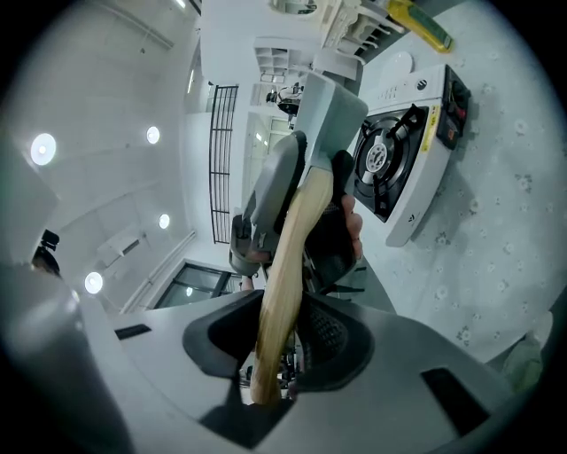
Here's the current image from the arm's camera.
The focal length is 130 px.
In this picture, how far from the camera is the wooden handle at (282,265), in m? 0.080 m
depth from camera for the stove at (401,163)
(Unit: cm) 18.2 cm
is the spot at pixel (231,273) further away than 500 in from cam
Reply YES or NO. NO
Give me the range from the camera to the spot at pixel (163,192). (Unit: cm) 357.8 cm
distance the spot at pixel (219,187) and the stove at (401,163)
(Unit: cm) 513.6 cm
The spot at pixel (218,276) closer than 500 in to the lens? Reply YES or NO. YES
